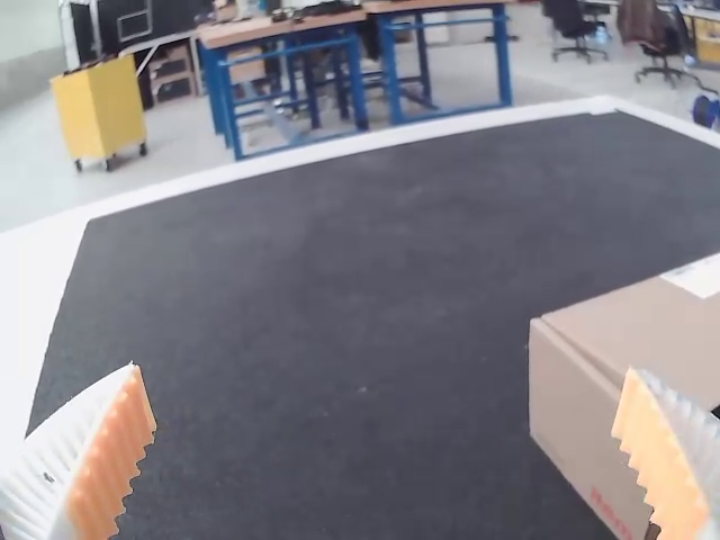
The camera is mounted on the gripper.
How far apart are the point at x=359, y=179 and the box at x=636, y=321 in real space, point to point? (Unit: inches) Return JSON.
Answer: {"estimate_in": 23.7}
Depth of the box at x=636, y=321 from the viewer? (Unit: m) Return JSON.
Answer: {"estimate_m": 0.314}
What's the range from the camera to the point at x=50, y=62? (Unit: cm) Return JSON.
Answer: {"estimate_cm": 618.8}
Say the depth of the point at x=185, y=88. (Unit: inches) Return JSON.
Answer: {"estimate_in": 263.7}
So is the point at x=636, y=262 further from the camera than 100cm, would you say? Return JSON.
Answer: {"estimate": false}
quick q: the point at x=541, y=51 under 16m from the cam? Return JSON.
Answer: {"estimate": true}
